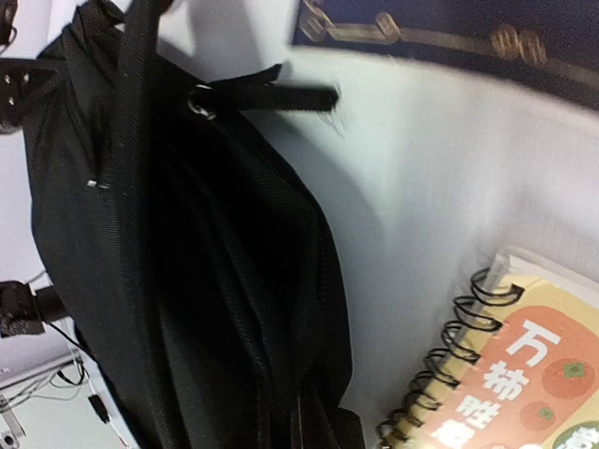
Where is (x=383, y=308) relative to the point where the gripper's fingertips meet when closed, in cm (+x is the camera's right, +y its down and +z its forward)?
(3.1, -2.1, 1.9)

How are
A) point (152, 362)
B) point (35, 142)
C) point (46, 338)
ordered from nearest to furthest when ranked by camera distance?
1. point (152, 362)
2. point (35, 142)
3. point (46, 338)

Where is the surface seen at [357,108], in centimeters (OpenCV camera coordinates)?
(2.2, -3.9, 10.3)

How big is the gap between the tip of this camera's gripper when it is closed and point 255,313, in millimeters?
28

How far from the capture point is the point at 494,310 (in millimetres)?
81

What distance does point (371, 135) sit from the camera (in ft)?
0.338

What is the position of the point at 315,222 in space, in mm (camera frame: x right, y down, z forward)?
(8, -1, 106)

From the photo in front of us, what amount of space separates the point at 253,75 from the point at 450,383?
136mm

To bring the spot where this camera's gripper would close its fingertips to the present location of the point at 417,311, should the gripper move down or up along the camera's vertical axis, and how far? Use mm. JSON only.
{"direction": "up", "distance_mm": 21}

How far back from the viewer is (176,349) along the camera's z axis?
113 mm

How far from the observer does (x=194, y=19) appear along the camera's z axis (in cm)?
14.5

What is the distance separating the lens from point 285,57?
11.6 centimetres

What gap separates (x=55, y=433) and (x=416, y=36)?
108.3 centimetres

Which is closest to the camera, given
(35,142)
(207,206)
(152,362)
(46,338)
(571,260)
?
(571,260)

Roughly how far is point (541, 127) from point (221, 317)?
0.385 feet

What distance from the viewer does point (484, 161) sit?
0.082 m

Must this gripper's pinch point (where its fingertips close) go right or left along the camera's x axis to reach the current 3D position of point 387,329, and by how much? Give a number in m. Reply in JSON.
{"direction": "right", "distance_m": 0.033}

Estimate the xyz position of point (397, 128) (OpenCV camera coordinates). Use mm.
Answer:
(33, -31, 96)

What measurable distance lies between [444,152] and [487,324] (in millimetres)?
54

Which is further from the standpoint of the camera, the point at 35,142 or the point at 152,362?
the point at 35,142

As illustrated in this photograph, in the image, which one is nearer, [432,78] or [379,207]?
[432,78]

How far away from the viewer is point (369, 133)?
0.103 m

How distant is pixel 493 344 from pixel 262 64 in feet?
0.442

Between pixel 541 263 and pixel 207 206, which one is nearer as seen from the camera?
pixel 541 263

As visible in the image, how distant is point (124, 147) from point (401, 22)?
0.316ft

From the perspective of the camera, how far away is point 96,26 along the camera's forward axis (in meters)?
0.188

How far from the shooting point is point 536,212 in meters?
0.074
